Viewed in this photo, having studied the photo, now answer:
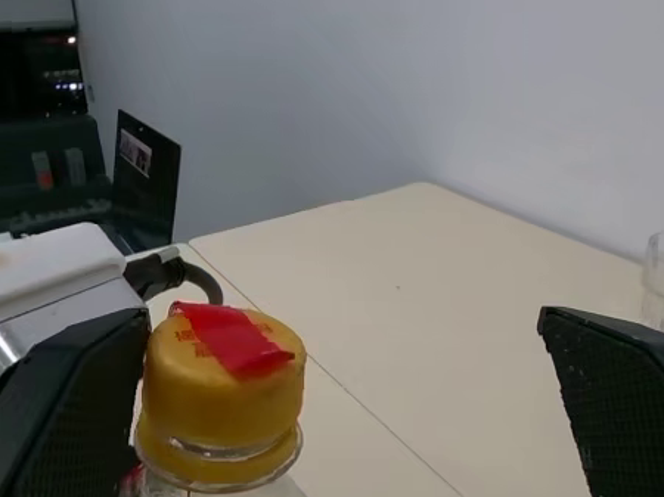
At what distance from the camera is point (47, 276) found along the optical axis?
11.7 centimetres

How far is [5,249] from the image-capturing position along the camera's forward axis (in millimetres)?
118

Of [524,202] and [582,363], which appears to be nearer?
[582,363]

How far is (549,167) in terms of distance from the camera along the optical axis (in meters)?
0.689

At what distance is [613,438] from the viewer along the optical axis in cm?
8.3

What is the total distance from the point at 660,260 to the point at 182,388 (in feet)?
1.650

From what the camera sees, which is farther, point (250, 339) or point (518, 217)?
point (518, 217)

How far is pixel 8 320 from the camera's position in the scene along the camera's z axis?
110 millimetres

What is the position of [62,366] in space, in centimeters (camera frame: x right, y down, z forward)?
(-3.4, 1.5, 6.9)

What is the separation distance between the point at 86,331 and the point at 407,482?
0.324m

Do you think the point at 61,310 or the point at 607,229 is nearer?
the point at 61,310

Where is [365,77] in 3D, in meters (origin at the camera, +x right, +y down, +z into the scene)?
(0.047, -0.255, 0.882)

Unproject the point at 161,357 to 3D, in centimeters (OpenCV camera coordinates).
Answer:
(-2.8, 1.8, 9.3)

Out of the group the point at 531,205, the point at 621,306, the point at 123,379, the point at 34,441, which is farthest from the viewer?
the point at 531,205

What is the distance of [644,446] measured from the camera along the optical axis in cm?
7.6

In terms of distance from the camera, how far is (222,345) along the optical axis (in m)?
0.097

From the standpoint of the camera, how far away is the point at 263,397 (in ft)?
0.302

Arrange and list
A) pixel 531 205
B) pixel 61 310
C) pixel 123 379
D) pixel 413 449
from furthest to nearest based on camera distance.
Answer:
pixel 531 205
pixel 413 449
pixel 61 310
pixel 123 379

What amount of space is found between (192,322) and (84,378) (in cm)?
3.3

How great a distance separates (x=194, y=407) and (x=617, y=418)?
62 mm

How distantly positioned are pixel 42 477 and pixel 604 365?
75mm

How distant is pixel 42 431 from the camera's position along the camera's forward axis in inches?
2.35
